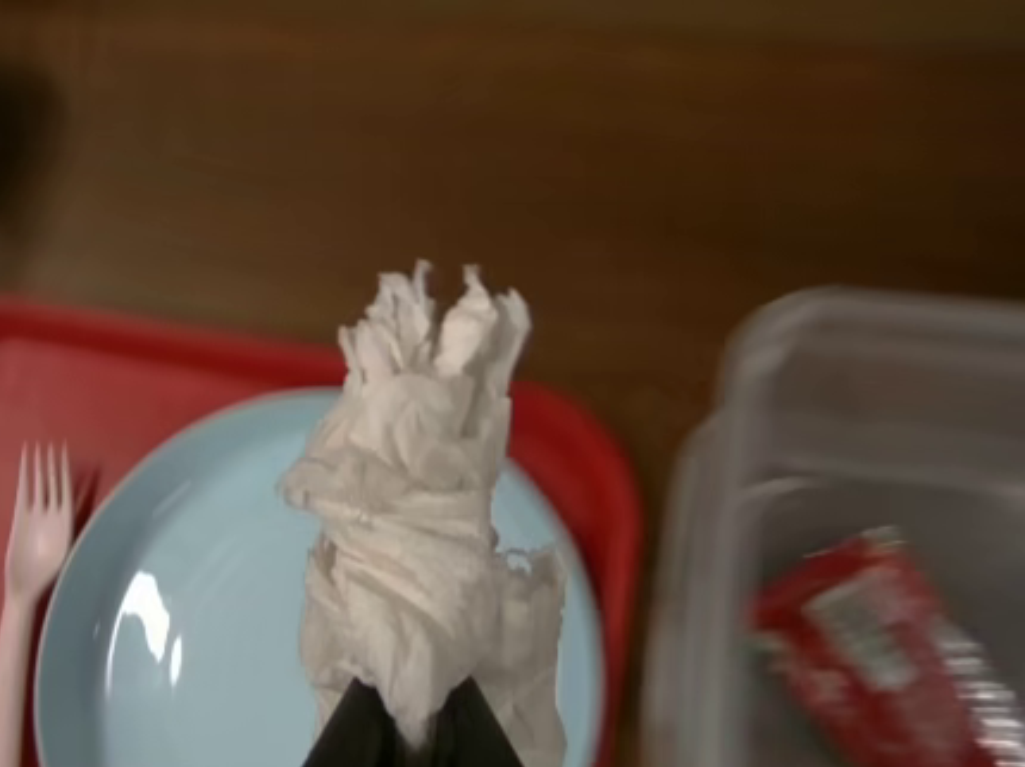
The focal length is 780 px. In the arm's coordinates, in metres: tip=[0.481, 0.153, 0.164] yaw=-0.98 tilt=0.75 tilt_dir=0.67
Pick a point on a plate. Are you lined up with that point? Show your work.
Plate: pixel (172, 694)
Going straight down, the gripper lands at: (452, 690)
Gap right in the picture ≈ -0.097 m
Gap up in the picture ≈ -0.001 m
Picture right, in the arm's axes = (cos(yaw), sin(yaw)) = (cos(-0.98), sin(-0.98)) = (0.557, -0.830)
Picture up, in the arm's axes = (-sin(yaw), cos(yaw)) = (0.830, 0.557)
Move = gap right · picture right + gap up · picture up = -0.097 · (0.557, -0.830) + (-0.001) · (0.830, 0.557) = (-0.055, 0.080) m
Goal = tip + move = (0.481, 0.153) + (-0.055, 0.080) = (0.426, 0.233) m
Distance to move = √((-0.055)² + 0.080²) = 0.097 m
Lined up (within 0.02 m)? 0.097 ≥ 0.02, so no
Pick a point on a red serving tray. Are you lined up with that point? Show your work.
Red serving tray: pixel (8, 372)
Going straight down, the gripper lands at: (452, 690)
Gap right in the picture ≈ -0.180 m
Gap up in the picture ≈ 0.122 m
Picture right, in the arm's axes = (cos(yaw), sin(yaw)) = (cos(-0.98), sin(-0.98)) = (0.557, -0.830)
Picture up, in the arm's axes = (-sin(yaw), cos(yaw)) = (0.830, 0.557)
Move = gap right · picture right + gap up · picture up = -0.180 · (0.557, -0.830) + 0.122 · (0.830, 0.557) = (0.001, 0.217) m
Goal = tip + move = (0.481, 0.153) + (0.001, 0.217) = (0.482, 0.370) m
Distance to move = √(0.001² + 0.217²) = 0.217 m
Lined up (within 0.02 m)? 0.217 ≥ 0.02, so no
